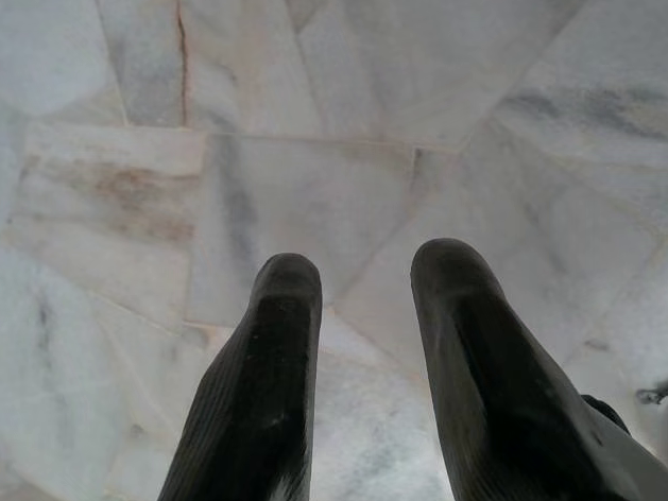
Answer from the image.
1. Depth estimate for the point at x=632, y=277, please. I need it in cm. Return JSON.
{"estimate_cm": 60.7}
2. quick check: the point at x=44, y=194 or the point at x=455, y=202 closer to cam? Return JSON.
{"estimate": "point at x=455, y=202"}
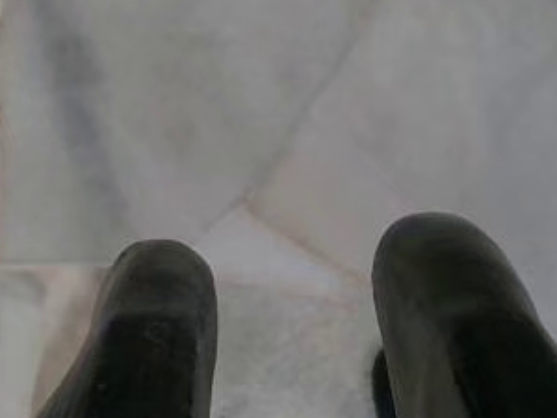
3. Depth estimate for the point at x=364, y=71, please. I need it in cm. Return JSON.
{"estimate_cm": 66.3}
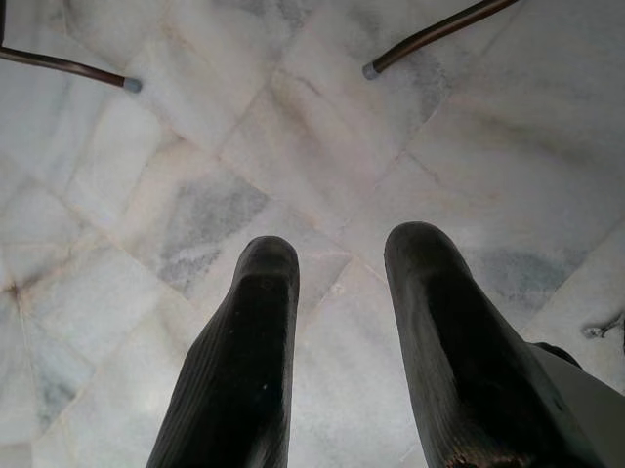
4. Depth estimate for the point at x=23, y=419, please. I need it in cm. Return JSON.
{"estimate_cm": 80.6}
